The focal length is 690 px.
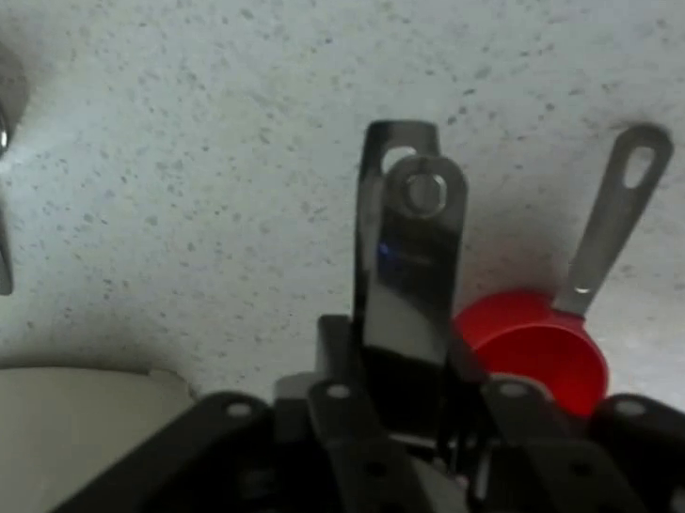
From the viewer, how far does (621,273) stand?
0.294 meters

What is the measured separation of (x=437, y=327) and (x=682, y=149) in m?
0.153

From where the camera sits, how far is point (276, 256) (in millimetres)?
296

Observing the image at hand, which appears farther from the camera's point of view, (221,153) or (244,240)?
(244,240)

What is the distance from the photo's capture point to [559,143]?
10.19 inches

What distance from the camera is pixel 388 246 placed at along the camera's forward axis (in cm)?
15.4

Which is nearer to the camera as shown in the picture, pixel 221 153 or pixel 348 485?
pixel 348 485

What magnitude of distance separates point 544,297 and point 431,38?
12.2 cm

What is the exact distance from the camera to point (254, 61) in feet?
0.796

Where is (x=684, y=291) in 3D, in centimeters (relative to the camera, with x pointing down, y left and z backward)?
(1.5, -13.7, -29.8)

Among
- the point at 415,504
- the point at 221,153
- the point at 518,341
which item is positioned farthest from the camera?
the point at 518,341

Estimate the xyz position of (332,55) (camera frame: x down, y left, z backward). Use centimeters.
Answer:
(-6.8, 0.4, -24.0)

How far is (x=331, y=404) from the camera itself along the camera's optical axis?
0.122 meters

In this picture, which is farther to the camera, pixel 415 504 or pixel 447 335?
pixel 447 335

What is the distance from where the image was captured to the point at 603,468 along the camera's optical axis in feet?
0.334

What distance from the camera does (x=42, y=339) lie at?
338mm

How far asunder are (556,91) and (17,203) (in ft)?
0.713

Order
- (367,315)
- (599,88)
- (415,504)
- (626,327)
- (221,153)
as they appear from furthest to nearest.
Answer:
(626,327) > (221,153) > (599,88) > (367,315) > (415,504)

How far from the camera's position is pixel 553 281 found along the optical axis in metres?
0.298

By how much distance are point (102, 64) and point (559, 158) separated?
169 mm

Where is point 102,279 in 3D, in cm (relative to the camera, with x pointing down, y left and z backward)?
(1.1, 11.2, -31.0)

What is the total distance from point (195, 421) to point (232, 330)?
0.706 feet

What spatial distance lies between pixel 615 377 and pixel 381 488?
0.874 ft
